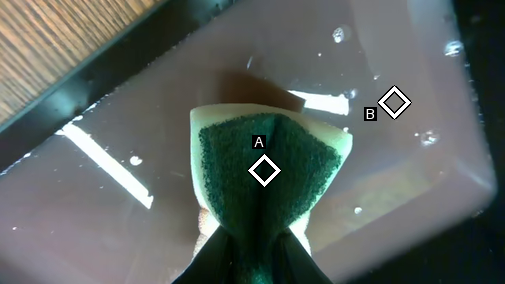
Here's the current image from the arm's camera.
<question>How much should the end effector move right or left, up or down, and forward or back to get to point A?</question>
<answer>right 0.5 centimetres, up 2.7 centimetres and forward 0.1 centimetres</answer>
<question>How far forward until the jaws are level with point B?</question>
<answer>4.5 centimetres</answer>
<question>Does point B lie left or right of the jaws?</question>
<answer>right</answer>
